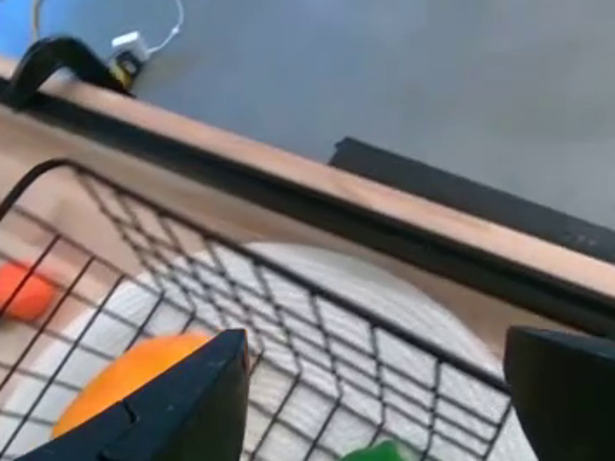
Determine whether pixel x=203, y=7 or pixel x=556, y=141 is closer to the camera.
Pixel x=556, y=141.

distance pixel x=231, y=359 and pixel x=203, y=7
1.97 metres.

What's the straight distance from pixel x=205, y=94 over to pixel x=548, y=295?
1.54 metres.

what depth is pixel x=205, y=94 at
1.72 metres.

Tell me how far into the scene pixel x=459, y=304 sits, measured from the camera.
0.34 metres.

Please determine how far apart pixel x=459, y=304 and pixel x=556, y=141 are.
1.17 metres.

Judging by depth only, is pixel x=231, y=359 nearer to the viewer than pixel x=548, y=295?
Yes.

